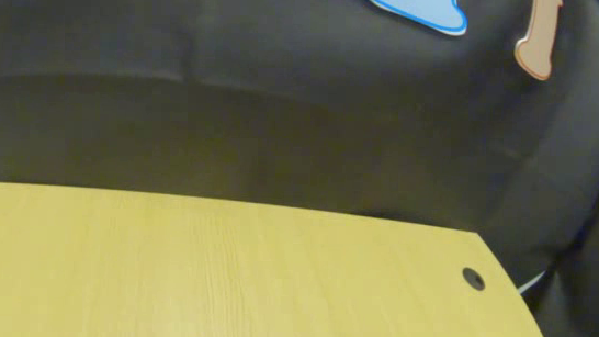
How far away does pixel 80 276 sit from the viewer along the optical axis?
0.986 ft

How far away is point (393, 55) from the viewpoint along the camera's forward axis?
20.08 inches

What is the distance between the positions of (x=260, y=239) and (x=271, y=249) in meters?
0.025

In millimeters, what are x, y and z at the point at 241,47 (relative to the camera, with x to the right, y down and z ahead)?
(-64, -189, 451)

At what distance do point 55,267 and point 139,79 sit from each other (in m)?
0.304

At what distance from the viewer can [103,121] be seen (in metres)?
0.440

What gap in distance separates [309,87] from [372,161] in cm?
18.7

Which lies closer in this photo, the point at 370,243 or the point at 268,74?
the point at 268,74

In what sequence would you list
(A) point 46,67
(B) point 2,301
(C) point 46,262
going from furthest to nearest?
(A) point 46,67
(C) point 46,262
(B) point 2,301

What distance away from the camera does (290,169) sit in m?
0.567

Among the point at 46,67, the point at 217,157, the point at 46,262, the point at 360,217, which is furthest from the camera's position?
the point at 360,217

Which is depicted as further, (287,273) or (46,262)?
(287,273)

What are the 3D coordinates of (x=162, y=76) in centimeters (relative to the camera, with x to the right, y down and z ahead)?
(-17.4, -15.0, 43.9)

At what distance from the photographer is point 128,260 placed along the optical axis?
350 millimetres

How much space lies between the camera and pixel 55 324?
9.16 inches

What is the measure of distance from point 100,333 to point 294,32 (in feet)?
1.579

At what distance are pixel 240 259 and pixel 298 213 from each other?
18.1 centimetres

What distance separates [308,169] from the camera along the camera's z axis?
57.7cm

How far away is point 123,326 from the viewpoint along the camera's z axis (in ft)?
0.877

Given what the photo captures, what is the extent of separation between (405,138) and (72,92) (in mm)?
530

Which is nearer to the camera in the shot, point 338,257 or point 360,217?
point 338,257

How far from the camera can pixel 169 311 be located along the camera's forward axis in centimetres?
30.8

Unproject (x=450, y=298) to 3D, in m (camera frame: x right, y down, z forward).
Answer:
(0.274, 0.218, 0.518)
